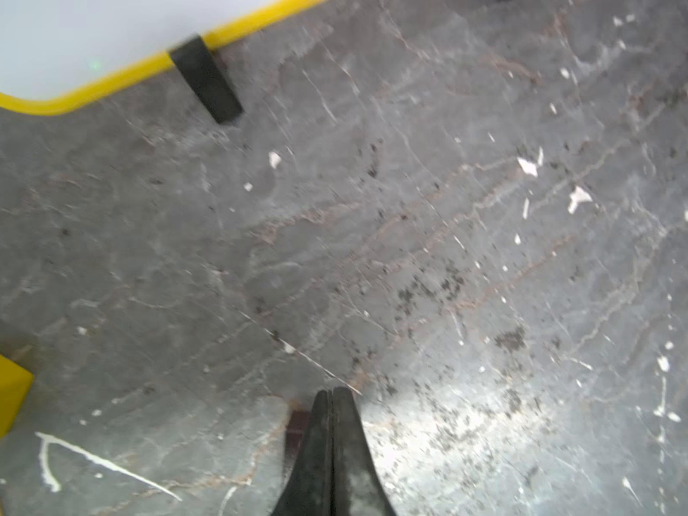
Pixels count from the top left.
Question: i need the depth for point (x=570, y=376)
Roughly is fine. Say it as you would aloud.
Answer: Thirteen centimetres

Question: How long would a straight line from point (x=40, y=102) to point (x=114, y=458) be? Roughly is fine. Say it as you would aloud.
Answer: Fourteen centimetres

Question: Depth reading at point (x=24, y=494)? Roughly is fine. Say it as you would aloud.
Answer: Thirteen centimetres

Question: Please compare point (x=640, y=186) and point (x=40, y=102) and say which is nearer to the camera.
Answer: Point (x=40, y=102)

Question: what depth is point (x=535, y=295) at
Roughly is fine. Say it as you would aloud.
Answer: Thirteen centimetres

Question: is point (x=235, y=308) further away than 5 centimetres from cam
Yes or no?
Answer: Yes

